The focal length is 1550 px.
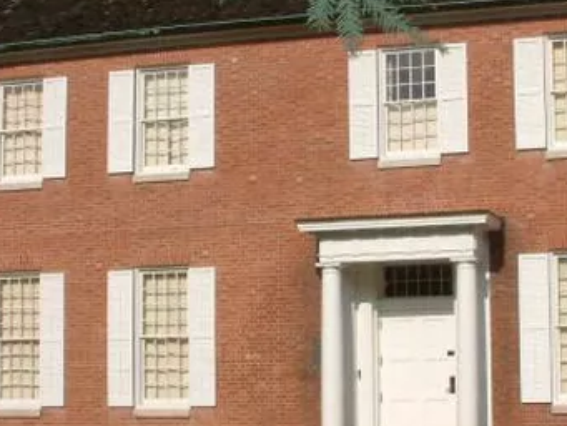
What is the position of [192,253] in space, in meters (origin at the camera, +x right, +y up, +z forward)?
(-1.32, -0.59, 22.52)

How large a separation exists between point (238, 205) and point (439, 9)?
4.04m

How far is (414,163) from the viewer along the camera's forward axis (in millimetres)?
21377

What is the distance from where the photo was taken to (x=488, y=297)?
68.2 ft

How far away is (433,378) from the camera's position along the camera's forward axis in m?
21.3

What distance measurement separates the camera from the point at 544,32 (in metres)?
20.9

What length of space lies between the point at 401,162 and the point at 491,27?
2.23 meters

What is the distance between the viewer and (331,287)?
20848mm

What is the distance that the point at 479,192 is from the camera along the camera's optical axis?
21017 mm

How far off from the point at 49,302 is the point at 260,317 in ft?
11.3

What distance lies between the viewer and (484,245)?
20679mm

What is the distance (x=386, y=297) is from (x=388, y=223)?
1.59 metres

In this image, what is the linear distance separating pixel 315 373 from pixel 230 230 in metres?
2.41

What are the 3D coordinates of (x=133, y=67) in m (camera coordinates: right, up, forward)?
(-2.23, 2.17, 23.18)

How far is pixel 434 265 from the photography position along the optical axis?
846 inches

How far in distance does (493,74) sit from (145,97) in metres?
5.36

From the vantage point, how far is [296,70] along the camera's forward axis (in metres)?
22.1

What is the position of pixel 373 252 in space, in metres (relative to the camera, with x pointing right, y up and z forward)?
(1.20, -0.52, 20.66)
